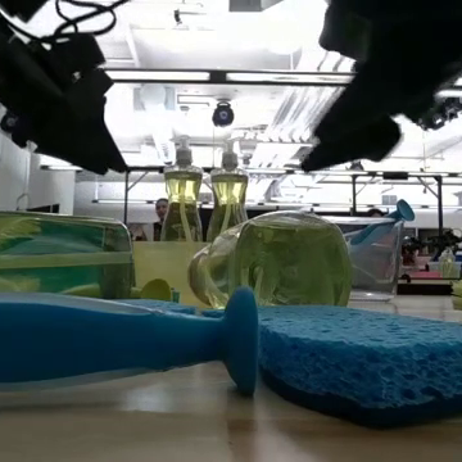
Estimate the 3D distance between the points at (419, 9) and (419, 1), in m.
0.005
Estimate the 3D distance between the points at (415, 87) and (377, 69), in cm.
2.7
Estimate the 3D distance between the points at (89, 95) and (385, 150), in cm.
26.0
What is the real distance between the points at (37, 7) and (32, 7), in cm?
0.8
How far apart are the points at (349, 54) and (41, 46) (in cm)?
27.7
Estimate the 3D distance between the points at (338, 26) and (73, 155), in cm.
29.2
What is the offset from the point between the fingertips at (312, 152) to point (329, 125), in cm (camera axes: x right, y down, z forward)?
0.2, -1.2, -3.2
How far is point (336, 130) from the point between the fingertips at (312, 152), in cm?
3.5
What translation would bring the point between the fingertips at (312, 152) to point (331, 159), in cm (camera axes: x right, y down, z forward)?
2.3, 0.1, 2.7
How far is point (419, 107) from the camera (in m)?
0.328
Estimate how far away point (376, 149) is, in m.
0.344
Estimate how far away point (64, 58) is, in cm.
40.1
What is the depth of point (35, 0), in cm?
37.4
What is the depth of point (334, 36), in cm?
34.4
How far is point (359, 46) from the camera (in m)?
0.339
